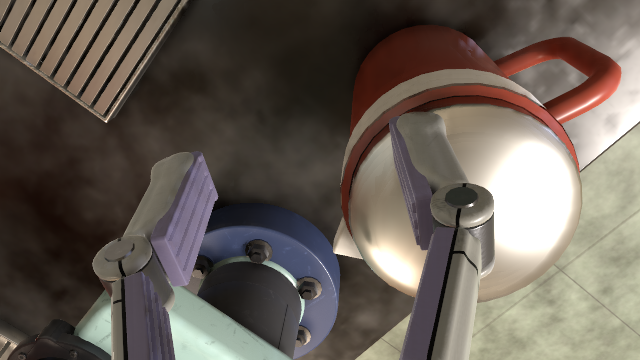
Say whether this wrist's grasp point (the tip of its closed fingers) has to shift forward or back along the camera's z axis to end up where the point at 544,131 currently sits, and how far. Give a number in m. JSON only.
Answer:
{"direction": "forward", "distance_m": 0.109}

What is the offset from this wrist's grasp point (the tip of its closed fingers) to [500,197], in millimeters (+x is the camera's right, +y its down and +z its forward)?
(91, 7, 118)

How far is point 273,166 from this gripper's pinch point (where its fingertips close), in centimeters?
36.7

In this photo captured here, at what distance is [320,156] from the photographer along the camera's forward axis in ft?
1.593

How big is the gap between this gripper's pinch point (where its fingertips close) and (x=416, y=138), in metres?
0.031

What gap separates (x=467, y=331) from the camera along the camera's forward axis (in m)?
0.081

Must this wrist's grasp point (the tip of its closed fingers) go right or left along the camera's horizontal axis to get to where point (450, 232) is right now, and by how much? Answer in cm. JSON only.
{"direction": "right", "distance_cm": 2.9}

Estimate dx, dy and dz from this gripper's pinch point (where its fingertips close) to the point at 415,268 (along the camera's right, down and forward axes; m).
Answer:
(0.055, 0.044, 0.140)

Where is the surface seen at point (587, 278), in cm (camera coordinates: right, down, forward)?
(78.3, 28.8, 152.2)

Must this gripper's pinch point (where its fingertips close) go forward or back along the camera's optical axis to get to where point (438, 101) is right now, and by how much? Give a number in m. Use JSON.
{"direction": "forward", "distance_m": 0.121}

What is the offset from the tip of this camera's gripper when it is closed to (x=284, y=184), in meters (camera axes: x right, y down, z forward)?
(-0.029, 0.003, 0.372)

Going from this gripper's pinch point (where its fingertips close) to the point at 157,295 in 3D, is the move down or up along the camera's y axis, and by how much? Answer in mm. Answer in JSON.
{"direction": "down", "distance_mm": 22}

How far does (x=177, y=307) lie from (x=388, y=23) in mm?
275

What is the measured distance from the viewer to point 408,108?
255mm

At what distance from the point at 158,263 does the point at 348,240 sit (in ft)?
0.633

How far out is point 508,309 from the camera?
159.3 cm

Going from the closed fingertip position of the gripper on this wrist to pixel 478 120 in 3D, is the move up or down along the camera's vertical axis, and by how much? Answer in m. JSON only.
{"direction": "up", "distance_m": 0.029}

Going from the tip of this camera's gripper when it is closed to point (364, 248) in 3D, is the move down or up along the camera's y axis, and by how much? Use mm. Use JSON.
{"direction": "down", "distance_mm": 34}

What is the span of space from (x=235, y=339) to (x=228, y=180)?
177mm

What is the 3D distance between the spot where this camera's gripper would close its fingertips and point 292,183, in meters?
0.371
